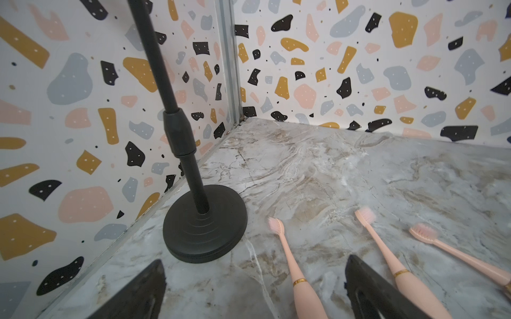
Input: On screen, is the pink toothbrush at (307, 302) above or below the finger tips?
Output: below
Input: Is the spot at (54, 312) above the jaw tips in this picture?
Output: no
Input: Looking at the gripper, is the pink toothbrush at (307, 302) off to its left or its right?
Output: right
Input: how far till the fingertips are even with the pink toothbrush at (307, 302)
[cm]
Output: 2.7
